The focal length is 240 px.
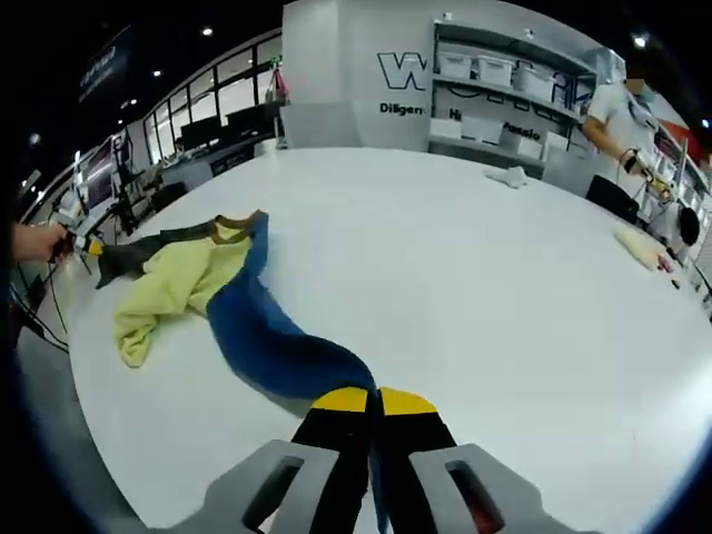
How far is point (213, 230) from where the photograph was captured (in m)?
0.370

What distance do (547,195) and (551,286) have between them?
545 mm

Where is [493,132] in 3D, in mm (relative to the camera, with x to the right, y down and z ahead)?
(1118, -1312, 1614)

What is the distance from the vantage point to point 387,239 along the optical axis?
1.150ft

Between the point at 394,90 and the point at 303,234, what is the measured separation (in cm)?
245.8

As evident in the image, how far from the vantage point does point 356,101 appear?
2.043 meters

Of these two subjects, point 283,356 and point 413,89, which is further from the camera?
point 413,89

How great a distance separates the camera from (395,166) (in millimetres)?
668

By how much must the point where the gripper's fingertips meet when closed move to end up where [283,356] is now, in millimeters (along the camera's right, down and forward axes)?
(-73, 1, 26)

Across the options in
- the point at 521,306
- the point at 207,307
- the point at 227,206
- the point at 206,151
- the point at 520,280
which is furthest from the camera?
the point at 206,151

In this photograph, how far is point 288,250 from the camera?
0.333 metres

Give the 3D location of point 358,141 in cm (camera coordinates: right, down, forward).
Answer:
(-6.4, -81.5, 124.1)

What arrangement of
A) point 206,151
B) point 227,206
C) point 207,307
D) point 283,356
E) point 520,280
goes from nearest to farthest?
point 283,356 < point 207,307 < point 520,280 < point 227,206 < point 206,151

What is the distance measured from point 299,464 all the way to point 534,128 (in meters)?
2.840

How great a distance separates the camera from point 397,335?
22.6 cm

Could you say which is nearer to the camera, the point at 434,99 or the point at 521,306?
the point at 521,306

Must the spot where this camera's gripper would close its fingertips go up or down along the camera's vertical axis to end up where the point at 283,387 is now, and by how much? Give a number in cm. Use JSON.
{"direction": "down", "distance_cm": 2.4}

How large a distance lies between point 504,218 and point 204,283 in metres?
0.539

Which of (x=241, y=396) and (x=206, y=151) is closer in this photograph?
(x=241, y=396)

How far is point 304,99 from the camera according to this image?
194.6cm

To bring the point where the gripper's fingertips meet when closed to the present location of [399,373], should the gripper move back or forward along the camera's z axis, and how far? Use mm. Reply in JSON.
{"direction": "forward", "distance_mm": 67}

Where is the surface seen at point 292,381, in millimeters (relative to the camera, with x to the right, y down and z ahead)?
(-53, 71, 146)

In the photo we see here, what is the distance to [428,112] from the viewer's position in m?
1.915

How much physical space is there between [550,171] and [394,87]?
5.712 ft

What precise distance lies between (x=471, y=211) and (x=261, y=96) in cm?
393.8

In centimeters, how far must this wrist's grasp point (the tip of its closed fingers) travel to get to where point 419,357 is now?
8.8

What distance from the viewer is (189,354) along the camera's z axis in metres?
0.197
